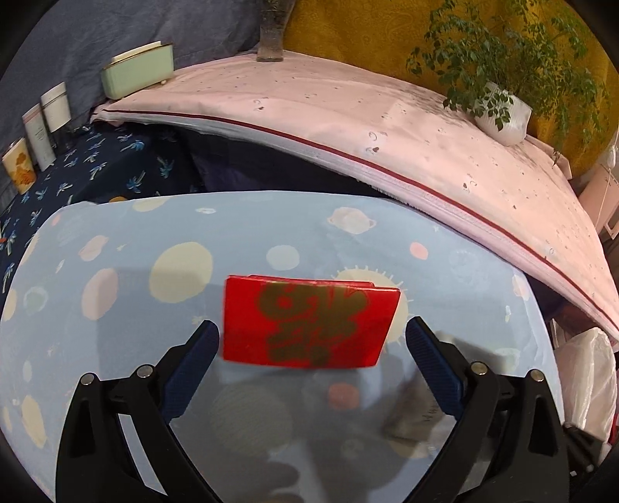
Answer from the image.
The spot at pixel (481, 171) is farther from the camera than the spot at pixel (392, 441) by 5.8 inches.
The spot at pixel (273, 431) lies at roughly 4.0 inches from the camera.
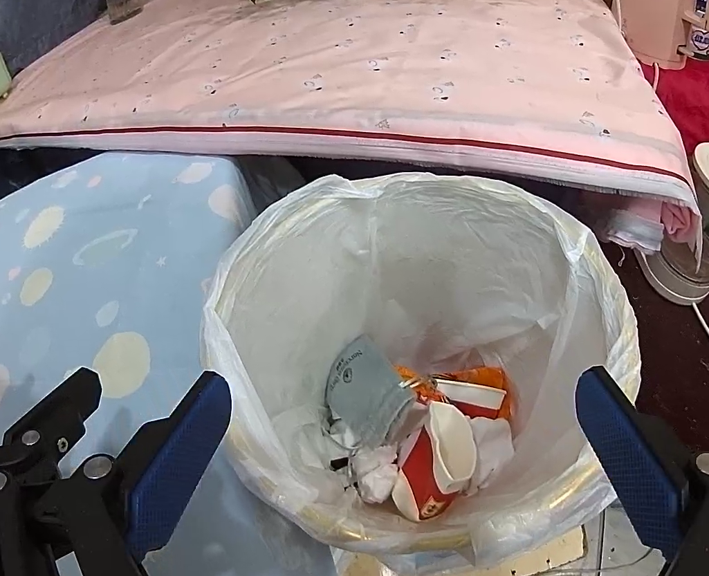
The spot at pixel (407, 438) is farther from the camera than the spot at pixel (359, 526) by 7.3 inches.
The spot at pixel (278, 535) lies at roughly 8.1 inches from the camera.
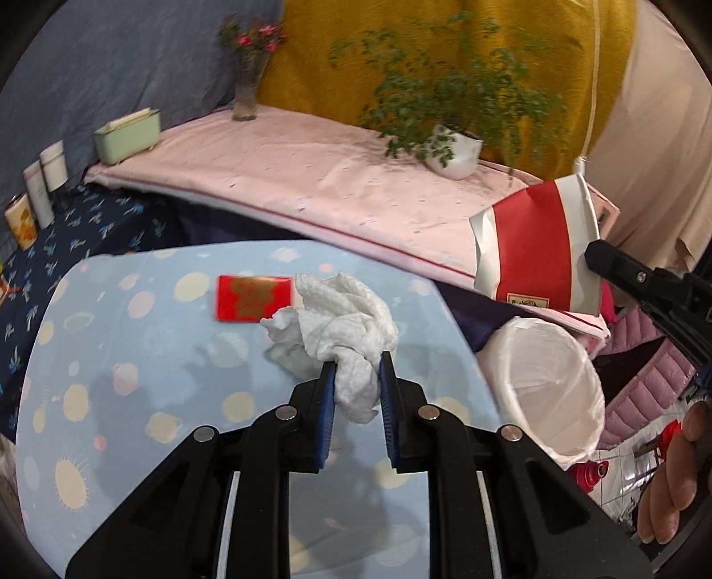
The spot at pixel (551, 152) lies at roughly 26.7 inches from the camera.
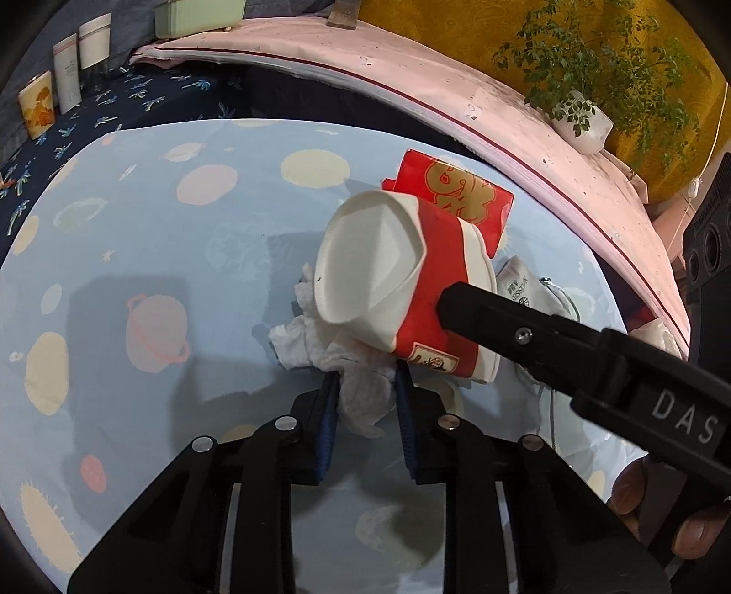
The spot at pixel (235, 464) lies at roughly 2.5 inches from the camera.
